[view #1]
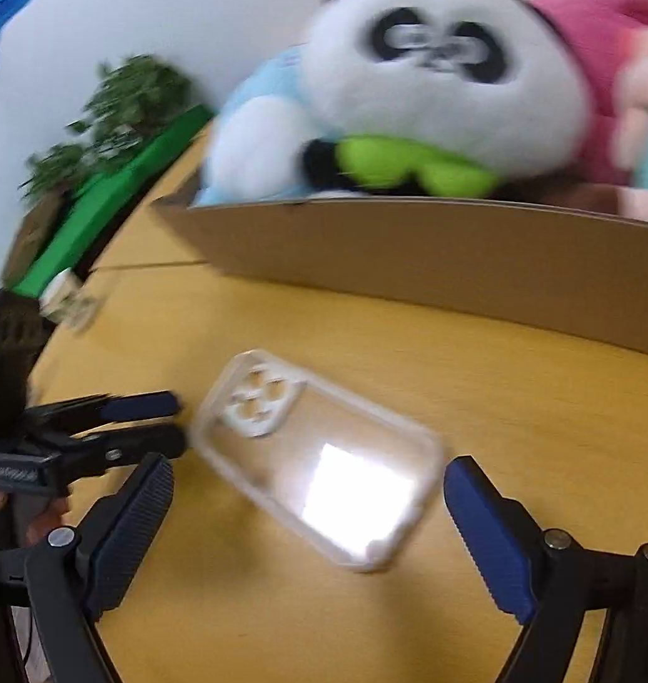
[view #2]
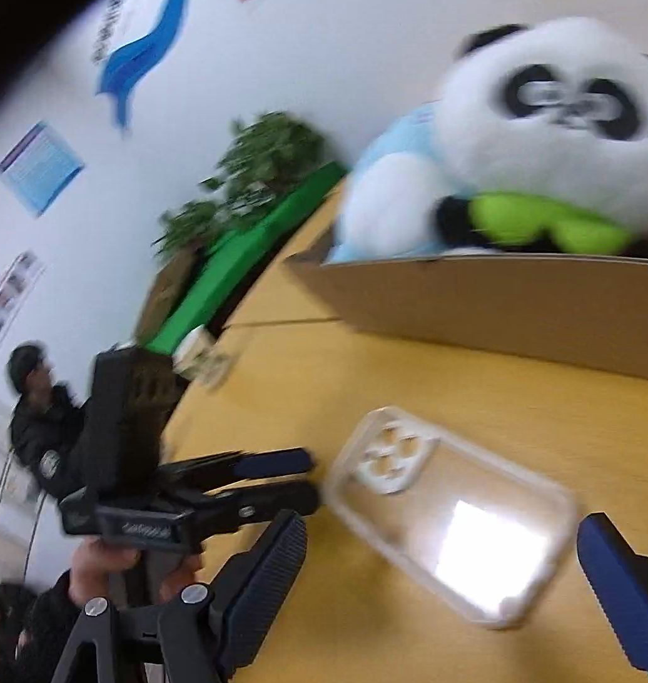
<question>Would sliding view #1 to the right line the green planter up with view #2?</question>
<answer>yes</answer>
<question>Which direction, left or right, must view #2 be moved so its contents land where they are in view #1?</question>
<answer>left</answer>
